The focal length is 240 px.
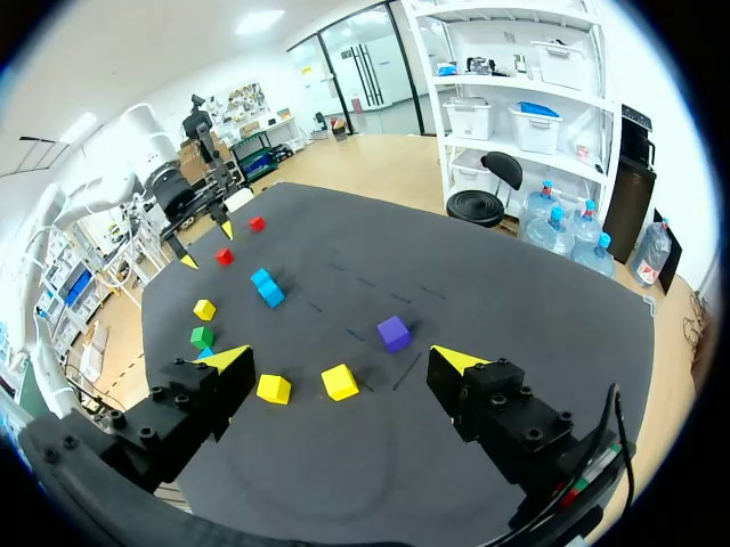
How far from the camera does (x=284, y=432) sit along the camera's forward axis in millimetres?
236

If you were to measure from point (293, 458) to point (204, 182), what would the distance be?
3962 mm

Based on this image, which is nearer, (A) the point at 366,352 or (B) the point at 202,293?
(A) the point at 366,352

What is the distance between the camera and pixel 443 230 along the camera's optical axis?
0.425 metres

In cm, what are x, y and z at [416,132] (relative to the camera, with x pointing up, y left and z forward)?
(215.0, -109.5, 337.3)

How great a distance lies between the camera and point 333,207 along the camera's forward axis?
1.970 feet

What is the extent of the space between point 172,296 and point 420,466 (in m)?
0.667

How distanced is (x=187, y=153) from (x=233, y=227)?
3.461 m

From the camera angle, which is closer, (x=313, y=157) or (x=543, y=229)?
(x=543, y=229)

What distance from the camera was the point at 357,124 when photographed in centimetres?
405.8

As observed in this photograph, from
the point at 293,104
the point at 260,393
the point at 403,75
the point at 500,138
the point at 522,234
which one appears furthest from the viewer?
the point at 293,104

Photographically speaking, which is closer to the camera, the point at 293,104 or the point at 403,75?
the point at 403,75

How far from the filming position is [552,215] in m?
0.750

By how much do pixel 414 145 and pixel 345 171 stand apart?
1134mm

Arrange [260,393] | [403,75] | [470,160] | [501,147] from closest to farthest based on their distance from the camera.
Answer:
[260,393] → [501,147] → [470,160] → [403,75]

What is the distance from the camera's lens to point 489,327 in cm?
26.5

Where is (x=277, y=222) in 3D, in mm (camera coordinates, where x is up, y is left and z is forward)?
(116, 194, 630)

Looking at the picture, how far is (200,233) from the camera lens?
2927mm

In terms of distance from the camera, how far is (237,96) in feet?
11.078

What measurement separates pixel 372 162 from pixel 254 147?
2.583m

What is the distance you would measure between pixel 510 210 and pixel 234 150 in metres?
4.344

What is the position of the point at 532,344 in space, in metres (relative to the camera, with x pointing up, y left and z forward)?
(-0.100, -0.229, 0.225)

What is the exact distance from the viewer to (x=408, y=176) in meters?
2.363
